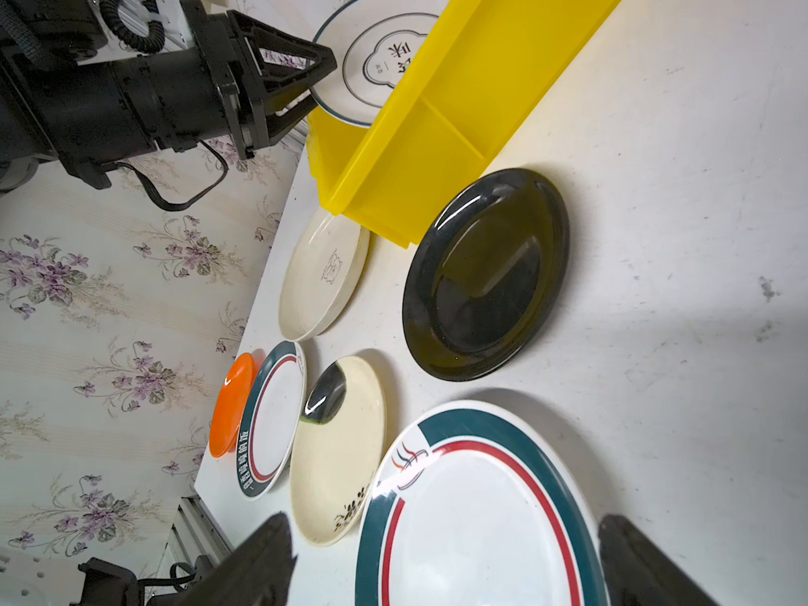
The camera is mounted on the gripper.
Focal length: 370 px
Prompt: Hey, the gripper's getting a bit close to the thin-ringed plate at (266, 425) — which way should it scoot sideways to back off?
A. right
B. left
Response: A.

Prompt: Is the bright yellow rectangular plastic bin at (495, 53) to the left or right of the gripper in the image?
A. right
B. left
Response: A.

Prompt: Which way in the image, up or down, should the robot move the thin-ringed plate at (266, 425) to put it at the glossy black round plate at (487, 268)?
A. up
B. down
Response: A.

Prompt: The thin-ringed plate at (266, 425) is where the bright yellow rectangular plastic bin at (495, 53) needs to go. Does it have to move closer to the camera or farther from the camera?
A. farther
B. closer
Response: A.

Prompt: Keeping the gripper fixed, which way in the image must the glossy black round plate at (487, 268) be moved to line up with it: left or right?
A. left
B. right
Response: A.

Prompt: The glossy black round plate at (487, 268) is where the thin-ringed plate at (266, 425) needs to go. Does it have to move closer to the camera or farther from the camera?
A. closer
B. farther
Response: A.

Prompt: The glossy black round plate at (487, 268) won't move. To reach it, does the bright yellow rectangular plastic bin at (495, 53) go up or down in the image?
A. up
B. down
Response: B.

